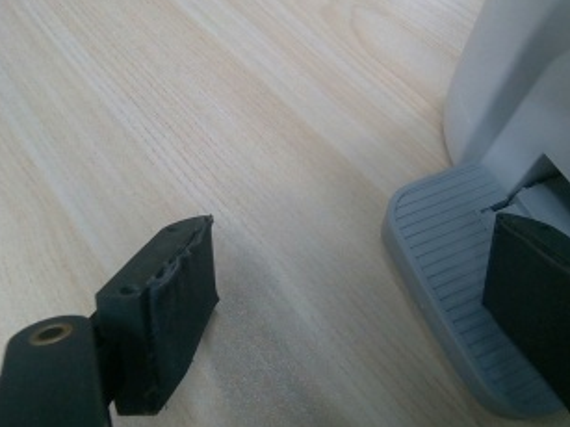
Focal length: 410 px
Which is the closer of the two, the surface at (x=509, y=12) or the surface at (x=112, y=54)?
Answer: the surface at (x=509, y=12)
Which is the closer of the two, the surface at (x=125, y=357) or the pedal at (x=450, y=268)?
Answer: the surface at (x=125, y=357)
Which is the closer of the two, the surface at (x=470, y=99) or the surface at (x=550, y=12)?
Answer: the surface at (x=550, y=12)
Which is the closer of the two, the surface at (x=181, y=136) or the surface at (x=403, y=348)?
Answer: the surface at (x=403, y=348)
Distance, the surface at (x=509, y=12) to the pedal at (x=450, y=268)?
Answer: about 6.9 cm
